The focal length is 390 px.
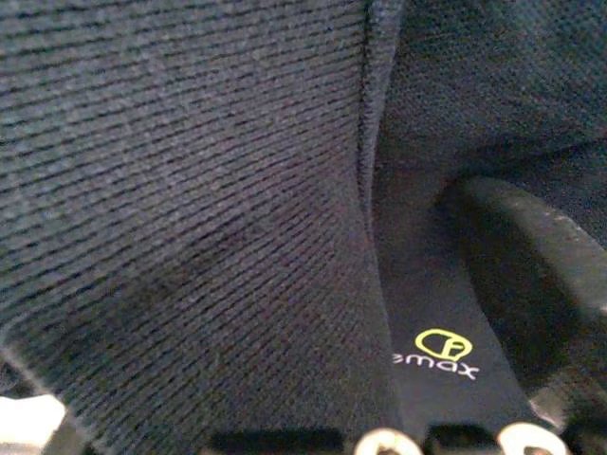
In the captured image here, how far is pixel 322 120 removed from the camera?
0.204ft

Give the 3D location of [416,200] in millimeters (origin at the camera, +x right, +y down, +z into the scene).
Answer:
(29, -7, 99)

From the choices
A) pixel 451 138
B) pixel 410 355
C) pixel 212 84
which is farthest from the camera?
pixel 410 355

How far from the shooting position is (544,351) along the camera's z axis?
0.062 meters

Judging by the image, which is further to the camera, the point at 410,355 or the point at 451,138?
the point at 410,355

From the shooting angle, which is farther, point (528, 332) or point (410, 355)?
point (410, 355)

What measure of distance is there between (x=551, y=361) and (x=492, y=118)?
0.048 m

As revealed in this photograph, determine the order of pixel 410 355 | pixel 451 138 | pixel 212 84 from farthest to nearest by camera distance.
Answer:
pixel 410 355 → pixel 451 138 → pixel 212 84

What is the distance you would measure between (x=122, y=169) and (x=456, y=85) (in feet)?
0.206

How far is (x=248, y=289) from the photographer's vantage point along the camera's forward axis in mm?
61

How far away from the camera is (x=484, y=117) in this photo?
7.9 cm

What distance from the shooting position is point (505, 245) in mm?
72

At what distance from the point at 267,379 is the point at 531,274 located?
0.048 metres

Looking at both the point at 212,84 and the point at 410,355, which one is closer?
the point at 212,84

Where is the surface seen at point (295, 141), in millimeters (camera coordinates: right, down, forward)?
(-2, -13, 60)

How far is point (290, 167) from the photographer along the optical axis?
60mm

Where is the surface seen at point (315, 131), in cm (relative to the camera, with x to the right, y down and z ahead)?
(0.2, -1.5, 6.2)

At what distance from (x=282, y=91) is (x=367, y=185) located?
26 millimetres

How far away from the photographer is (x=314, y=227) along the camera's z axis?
0.216 ft

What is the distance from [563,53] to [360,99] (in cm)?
3.8

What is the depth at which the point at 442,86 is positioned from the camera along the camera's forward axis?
0.248 feet

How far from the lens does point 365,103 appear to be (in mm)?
69
